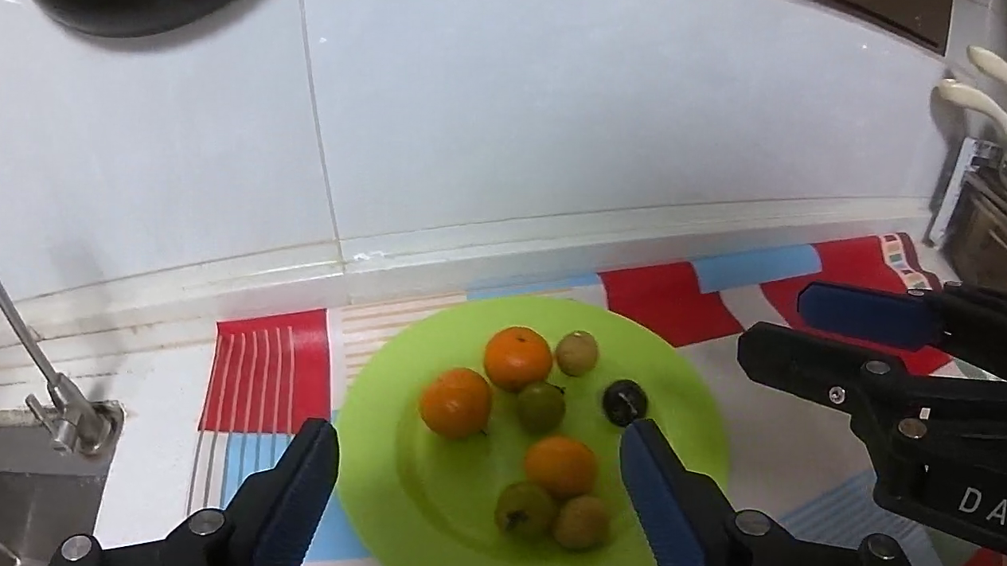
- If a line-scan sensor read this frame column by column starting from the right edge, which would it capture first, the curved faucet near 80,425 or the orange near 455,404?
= the orange
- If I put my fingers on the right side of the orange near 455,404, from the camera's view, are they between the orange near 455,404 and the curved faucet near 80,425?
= no
